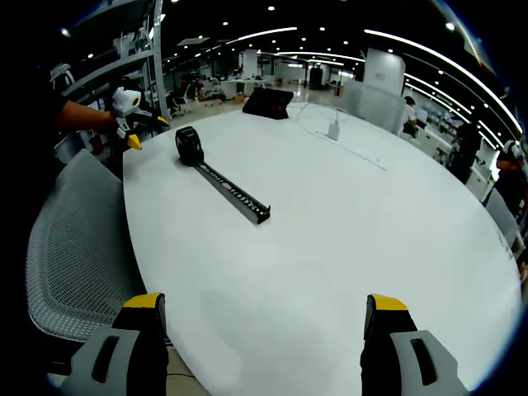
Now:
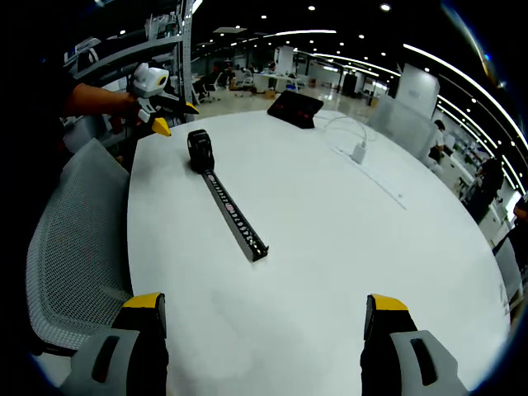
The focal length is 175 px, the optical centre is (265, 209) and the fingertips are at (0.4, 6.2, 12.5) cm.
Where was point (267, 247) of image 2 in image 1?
[269, 208]
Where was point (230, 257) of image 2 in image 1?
[233, 230]
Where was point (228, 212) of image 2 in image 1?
[226, 189]
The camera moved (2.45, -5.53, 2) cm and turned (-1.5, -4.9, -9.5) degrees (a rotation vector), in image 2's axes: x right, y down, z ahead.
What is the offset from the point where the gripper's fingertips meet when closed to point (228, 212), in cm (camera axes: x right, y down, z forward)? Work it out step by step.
Same point in image 1: (226, 189)
Lens distortion: small
With the camera's turn undone = (226, 189) rotated by (1.5, 4.9, 9.5) degrees = (245, 180)
Disparity in y = 180 − 212 = -32 px
Pixels from centre = 180 − 209 = -29 px
Depth = (focal length × move down − pixels from centre × move ahead) ÷ disparity = (175 × (-5.53) − (-29) × 2) ÷ (-32) = (-967.75 − (-58)) ÷ (-32) = -909.75 ÷ (-32) = 28.4 cm
Right of the camera ≈ -6.2 cm
Down from the camera ≈ 0.5 cm
From the fingertips = (right, down, depth) − fingertips = (-6.2, 0.5, 28.4) − (0.4, 6.2, 12.5) = (-6.6, -5.7, 15.9) cm
Between the fingers? no
